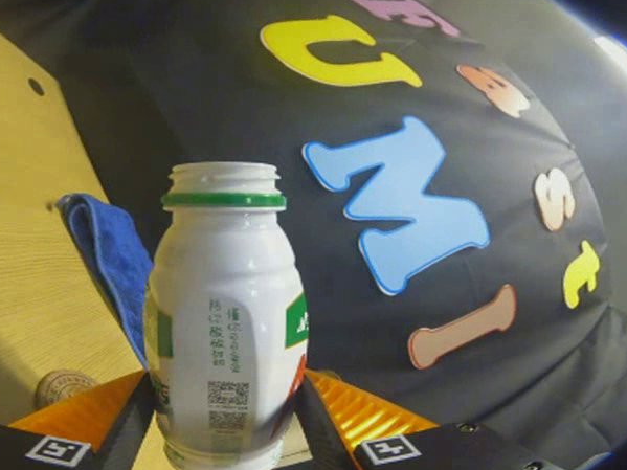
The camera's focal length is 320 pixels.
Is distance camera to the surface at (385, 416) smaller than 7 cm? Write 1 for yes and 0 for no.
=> 0
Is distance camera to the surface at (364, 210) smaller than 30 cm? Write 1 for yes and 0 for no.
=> 0
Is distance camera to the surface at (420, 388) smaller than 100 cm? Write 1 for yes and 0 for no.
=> 1
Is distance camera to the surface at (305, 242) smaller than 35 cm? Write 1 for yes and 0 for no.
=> 0
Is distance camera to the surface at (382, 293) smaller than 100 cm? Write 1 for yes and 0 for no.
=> 1
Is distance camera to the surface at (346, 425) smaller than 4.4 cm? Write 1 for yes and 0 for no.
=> 0
